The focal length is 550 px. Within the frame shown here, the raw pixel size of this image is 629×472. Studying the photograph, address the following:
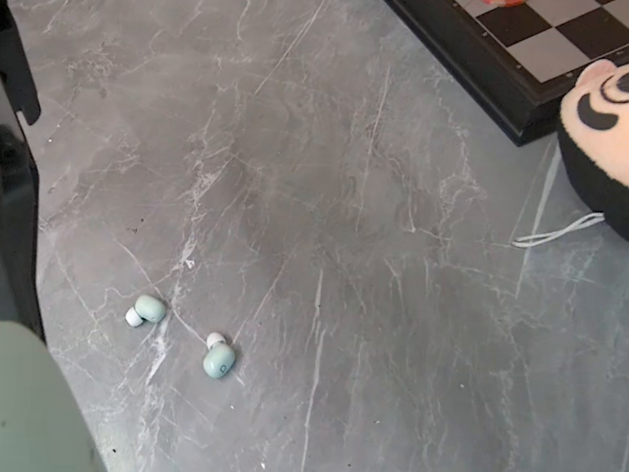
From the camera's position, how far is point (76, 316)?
0.36 metres

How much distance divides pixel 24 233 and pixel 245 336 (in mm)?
243

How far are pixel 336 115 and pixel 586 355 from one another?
220 mm

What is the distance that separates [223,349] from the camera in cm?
34.3

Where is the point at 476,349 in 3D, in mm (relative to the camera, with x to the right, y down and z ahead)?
(89, 62, 363)

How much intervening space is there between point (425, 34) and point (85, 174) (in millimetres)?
298

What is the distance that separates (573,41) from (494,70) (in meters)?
0.05

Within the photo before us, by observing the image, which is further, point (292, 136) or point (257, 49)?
point (257, 49)

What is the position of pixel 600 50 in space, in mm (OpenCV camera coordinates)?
(178, -115, 427)

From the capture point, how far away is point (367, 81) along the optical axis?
469 mm

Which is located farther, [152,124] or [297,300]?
[152,124]

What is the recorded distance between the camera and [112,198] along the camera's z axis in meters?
0.41

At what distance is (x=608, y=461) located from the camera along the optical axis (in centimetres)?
33.6

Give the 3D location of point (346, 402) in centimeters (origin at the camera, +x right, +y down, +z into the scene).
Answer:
(1.5, 9.2, 34.3)

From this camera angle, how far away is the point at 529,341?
36.6cm

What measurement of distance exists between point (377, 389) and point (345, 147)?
173 mm

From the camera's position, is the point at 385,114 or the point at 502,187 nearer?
the point at 502,187

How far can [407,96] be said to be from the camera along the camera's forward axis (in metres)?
0.46

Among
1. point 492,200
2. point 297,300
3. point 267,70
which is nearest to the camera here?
point 297,300

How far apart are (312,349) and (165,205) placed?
151 mm

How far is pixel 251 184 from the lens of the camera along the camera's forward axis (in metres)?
0.42

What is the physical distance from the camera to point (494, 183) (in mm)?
421

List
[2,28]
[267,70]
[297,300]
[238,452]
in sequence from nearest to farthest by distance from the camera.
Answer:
[2,28]
[238,452]
[297,300]
[267,70]
